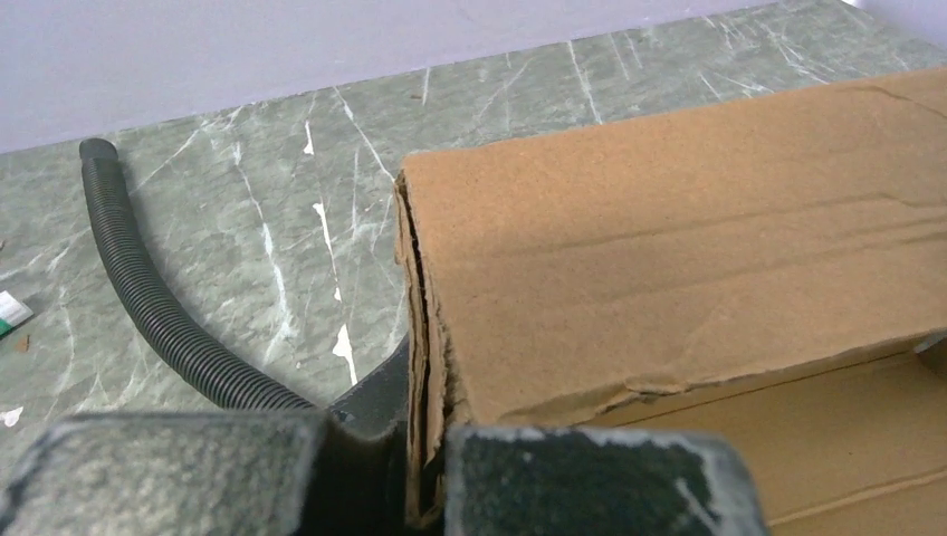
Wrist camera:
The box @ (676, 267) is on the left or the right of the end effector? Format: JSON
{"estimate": "right"}

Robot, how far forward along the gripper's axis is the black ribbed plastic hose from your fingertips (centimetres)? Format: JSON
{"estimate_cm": 2.3}

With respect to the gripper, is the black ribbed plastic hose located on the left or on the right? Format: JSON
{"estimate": "left"}

